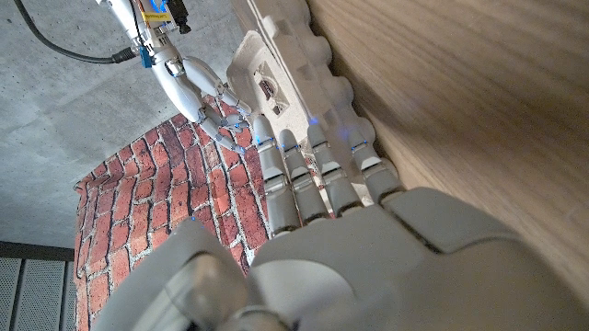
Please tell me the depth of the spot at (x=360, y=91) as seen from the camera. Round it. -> 21 cm
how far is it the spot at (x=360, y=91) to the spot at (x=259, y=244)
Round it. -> 47 cm
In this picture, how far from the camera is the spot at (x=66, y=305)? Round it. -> 115 cm
